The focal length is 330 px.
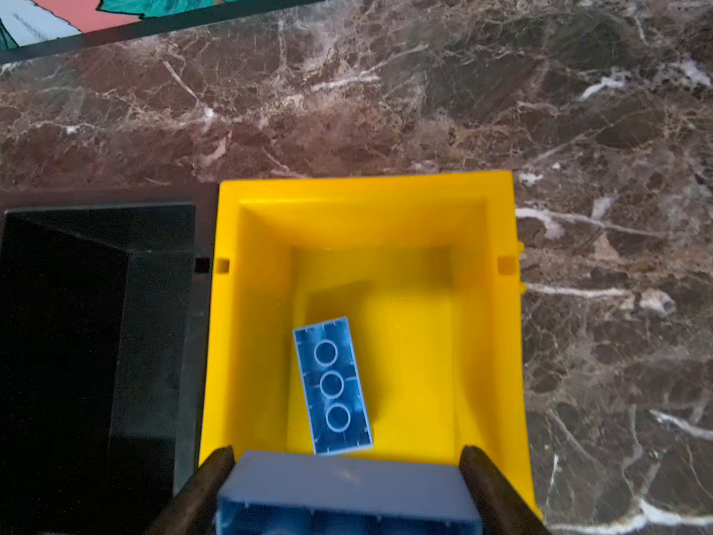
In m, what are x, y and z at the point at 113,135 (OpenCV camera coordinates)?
(-0.188, -0.095, 0.245)

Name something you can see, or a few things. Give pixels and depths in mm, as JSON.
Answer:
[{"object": "yellow bin", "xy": [364, 184], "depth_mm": 133}]

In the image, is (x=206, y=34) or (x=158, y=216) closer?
(x=158, y=216)

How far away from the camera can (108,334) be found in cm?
20.2

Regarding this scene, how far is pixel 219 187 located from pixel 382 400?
0.138m

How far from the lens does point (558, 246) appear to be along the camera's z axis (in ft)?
0.645

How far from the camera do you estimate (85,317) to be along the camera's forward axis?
0.611 ft

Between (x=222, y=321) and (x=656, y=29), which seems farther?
(x=656, y=29)

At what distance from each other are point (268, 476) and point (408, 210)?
0.347 ft

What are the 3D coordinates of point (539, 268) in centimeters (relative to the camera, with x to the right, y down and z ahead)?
(10.7, 0.1, 19.6)

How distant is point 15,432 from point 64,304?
0.204ft

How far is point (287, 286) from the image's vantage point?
195mm

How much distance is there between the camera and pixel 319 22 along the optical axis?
0.241m

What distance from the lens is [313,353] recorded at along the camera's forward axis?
0.586ft

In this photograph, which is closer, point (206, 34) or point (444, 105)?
point (444, 105)

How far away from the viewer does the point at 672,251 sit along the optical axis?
0.623 ft

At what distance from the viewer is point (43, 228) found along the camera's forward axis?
0.165 m

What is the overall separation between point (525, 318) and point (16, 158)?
0.394m
